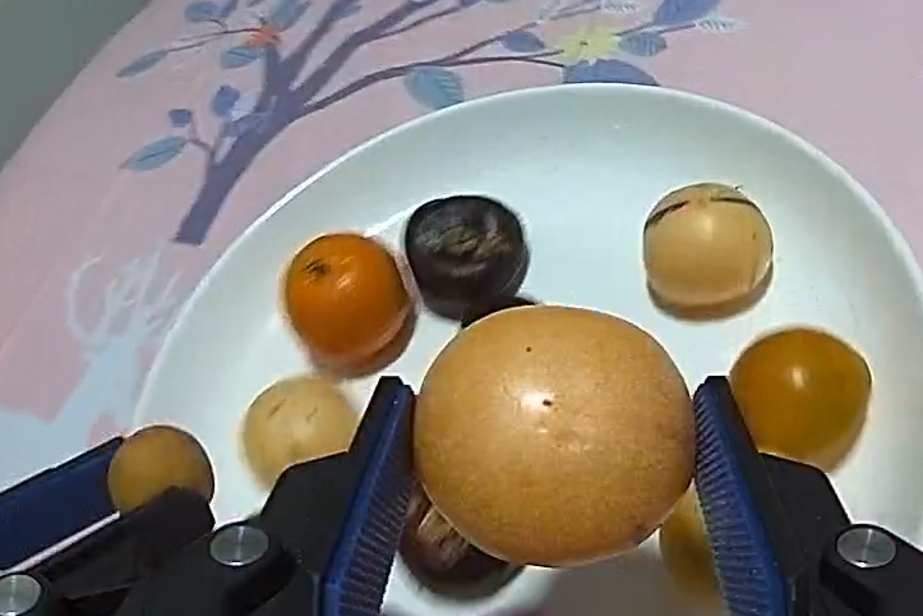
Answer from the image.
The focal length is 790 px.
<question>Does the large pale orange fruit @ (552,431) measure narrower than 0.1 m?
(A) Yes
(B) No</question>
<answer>A</answer>
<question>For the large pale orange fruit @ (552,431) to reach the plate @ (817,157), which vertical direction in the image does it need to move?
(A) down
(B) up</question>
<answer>B</answer>
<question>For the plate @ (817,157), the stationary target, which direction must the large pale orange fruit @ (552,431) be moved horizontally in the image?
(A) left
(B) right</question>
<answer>B</answer>
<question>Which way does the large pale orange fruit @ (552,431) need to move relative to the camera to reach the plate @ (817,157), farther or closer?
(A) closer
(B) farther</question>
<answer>B</answer>
